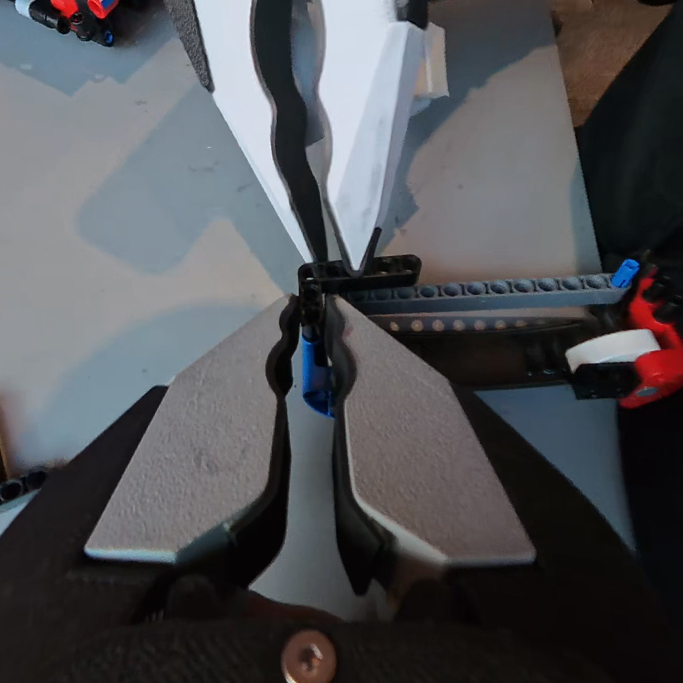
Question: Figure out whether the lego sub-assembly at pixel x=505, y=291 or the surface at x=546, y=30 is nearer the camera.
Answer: The lego sub-assembly at pixel x=505, y=291.

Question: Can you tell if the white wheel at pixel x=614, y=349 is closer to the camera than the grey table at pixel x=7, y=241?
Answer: Yes.

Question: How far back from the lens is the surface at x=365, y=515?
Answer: About 7.0cm.

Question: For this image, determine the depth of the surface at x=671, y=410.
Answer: About 15.4cm.

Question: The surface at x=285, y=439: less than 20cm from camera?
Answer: Yes.

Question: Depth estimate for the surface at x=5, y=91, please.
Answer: About 19.6cm.

